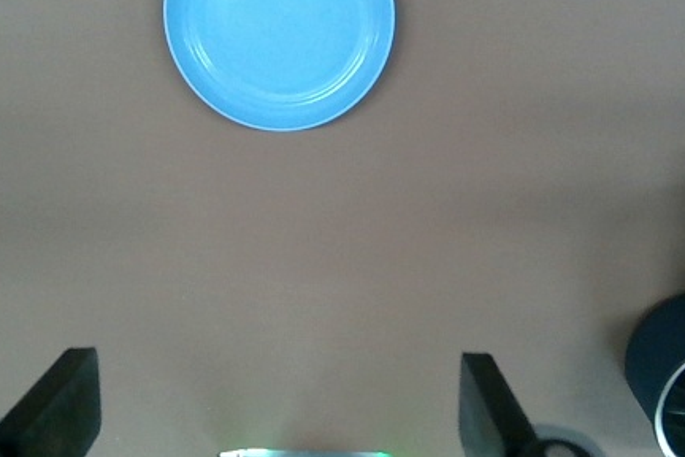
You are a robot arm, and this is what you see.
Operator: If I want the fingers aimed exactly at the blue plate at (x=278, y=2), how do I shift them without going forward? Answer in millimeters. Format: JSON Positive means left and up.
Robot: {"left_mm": 27, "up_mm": 139}
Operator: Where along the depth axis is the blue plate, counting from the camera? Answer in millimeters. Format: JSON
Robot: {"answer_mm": 538}
